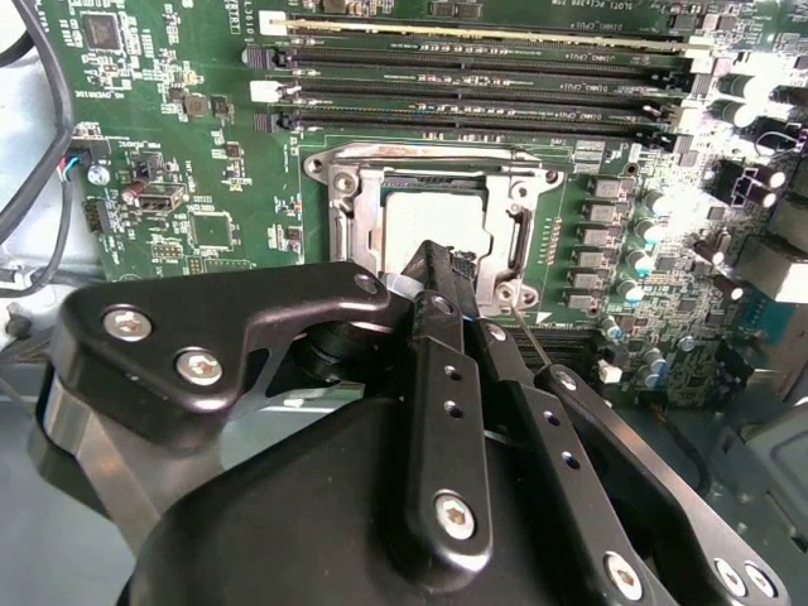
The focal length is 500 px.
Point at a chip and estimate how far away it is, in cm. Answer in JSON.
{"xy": [102, 30], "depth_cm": 17.4}
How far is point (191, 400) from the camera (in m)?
0.068
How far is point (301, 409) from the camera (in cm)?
24.0
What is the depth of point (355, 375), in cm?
11.2
